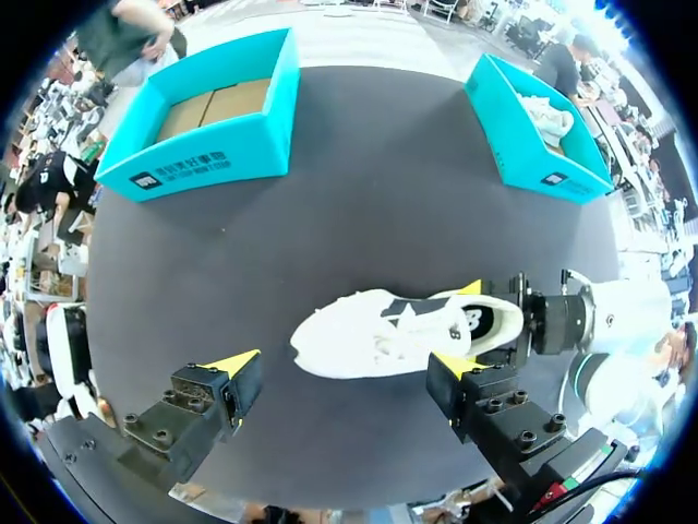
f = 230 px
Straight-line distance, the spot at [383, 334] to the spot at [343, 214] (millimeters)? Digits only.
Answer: 186
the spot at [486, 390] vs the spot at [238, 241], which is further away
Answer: spot at [238, 241]
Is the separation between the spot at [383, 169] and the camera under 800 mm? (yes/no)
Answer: Yes
